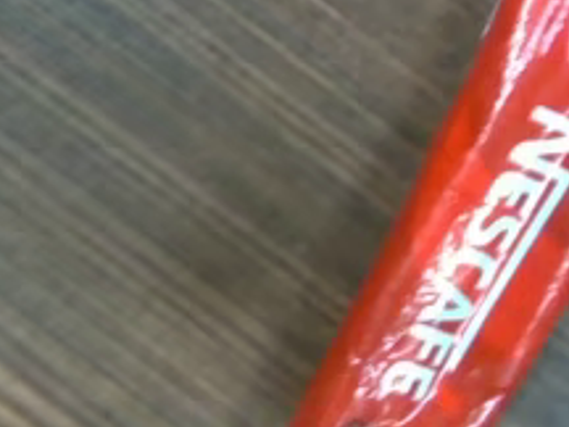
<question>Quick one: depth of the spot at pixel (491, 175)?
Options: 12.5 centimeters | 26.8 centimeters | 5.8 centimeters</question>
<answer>12.5 centimeters</answer>
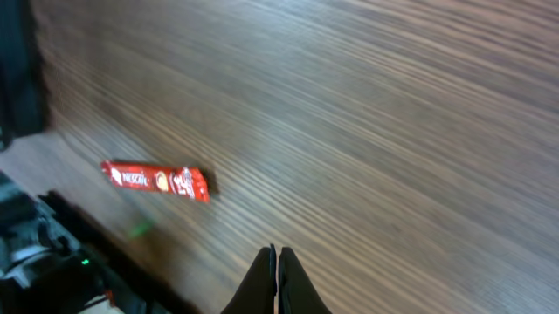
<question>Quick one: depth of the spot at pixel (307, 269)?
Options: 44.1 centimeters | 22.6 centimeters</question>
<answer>22.6 centimeters</answer>
